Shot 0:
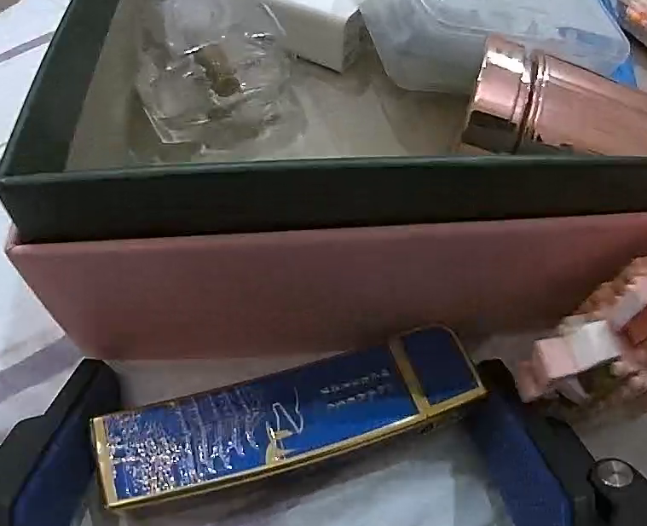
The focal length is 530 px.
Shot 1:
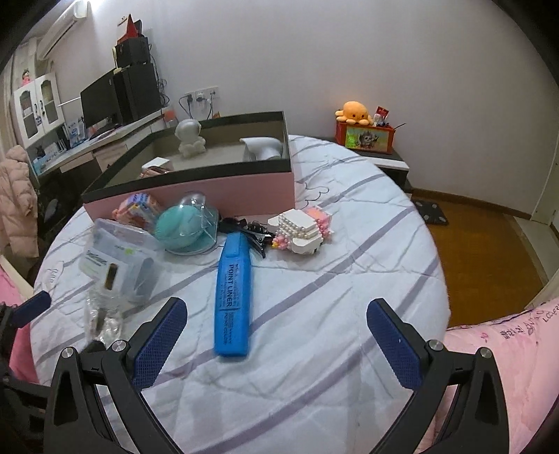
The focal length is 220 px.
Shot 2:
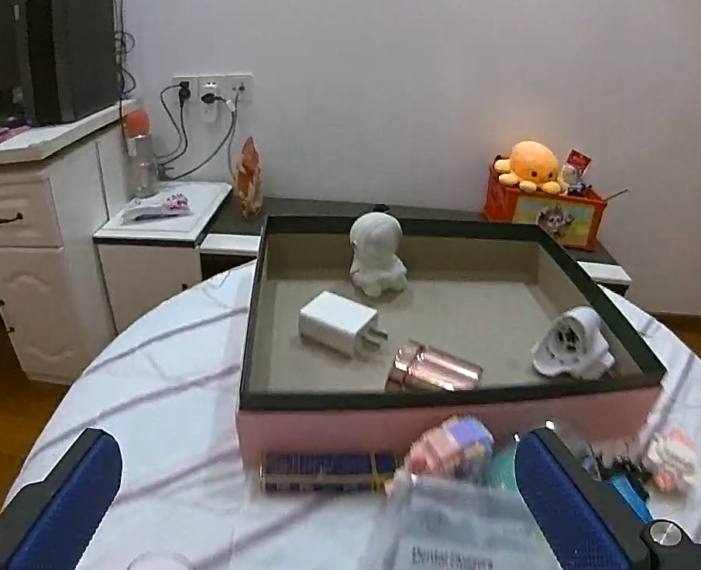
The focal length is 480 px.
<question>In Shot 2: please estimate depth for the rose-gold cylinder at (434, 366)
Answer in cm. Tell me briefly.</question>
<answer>Close to 28.3cm.</answer>
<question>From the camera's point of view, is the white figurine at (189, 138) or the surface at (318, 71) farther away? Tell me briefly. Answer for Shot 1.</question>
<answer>That would be the surface at (318, 71).</answer>
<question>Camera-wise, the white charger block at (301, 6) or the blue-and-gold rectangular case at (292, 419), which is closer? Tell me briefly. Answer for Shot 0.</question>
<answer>The blue-and-gold rectangular case sits closer.</answer>
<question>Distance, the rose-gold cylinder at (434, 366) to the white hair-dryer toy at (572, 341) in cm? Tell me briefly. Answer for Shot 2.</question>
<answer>I get 12.9cm.</answer>
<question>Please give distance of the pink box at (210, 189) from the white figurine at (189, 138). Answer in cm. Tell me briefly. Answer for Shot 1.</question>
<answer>Approximately 21.1cm.</answer>
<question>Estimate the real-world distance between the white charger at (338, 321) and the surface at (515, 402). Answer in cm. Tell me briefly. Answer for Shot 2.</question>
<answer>They're about 14.6cm apart.</answer>
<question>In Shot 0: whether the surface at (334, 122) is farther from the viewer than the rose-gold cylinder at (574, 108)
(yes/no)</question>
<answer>Yes.</answer>
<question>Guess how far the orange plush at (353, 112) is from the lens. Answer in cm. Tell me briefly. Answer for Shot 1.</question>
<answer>94.2cm or so.</answer>
